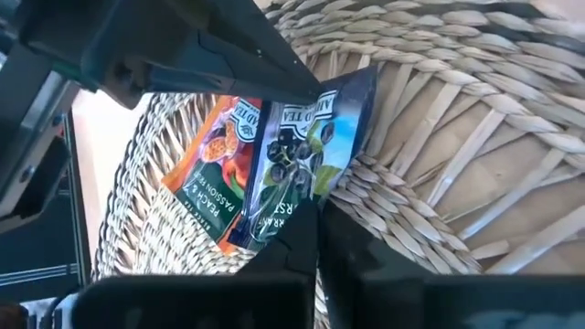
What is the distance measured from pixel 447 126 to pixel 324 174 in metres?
0.044

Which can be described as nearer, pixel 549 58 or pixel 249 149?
pixel 549 58

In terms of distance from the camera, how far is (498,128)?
0.085 metres

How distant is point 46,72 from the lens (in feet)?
0.294

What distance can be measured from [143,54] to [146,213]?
0.524 ft

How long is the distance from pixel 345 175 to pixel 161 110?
160mm

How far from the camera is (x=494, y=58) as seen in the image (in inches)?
3.45

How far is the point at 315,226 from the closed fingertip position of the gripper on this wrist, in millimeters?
29

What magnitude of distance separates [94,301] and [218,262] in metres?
0.134

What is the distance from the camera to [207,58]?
0.341 ft

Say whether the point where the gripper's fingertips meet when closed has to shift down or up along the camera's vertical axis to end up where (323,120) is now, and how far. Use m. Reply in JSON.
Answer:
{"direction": "up", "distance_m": 0.036}

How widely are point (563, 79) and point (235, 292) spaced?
97 mm

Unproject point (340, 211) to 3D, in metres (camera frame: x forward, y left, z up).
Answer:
(0.090, -0.015, -0.015)

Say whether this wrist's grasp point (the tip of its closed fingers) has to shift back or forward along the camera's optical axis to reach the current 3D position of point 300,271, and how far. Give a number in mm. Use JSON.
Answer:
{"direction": "back", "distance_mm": 52}

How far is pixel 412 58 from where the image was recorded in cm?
10.3

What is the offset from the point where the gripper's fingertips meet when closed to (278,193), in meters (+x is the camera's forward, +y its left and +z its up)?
(0.020, 0.016, 0.005)

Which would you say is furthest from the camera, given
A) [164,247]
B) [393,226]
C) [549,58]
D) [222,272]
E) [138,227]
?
[138,227]

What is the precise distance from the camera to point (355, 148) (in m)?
0.107

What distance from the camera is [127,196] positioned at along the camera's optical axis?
24.4cm

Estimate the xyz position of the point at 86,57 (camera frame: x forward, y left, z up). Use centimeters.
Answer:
(8.3, 5.8, 3.0)

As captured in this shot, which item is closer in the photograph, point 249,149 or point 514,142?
point 514,142

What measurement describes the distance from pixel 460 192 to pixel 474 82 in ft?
0.112

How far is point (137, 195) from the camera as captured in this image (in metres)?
0.233

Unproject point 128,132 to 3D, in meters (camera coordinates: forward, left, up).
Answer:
(0.265, 0.147, 0.027)

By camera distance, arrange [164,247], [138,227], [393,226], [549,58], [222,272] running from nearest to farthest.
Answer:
[549,58] < [393,226] < [222,272] < [164,247] < [138,227]

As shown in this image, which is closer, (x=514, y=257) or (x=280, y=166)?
(x=514, y=257)

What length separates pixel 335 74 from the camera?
0.411 feet
